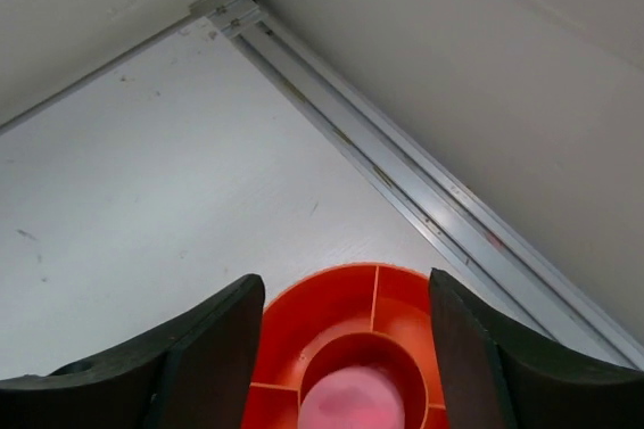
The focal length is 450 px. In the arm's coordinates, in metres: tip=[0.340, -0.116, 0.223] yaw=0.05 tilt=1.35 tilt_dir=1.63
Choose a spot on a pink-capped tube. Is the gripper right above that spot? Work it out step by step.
Pink-capped tube: pixel (351, 426)
Where the gripper would land: (364, 341)
Gap right in the picture ≈ -0.002 m
Gap up in the picture ≈ -0.041 m
Picture right, in the arm's axes = (cos(yaw), sin(yaw)) = (cos(0.05), sin(0.05)) = (0.999, 0.050)
Picture up, in the arm's axes = (-sin(yaw), cos(yaw)) = (-0.050, 0.999)
Move = gap right × picture right + gap up × picture up = -0.002 × (0.999, 0.050) + (-0.041) × (-0.050, 0.999) = (0.000, -0.041) m
Goal = tip + move = (0.340, -0.116) + (0.000, -0.041) = (0.340, -0.157) m
Distance to move = √(0.000² + (-0.041)²) = 0.041 m
Lined up (within 0.02 m)? 0.041 ≥ 0.02, so no
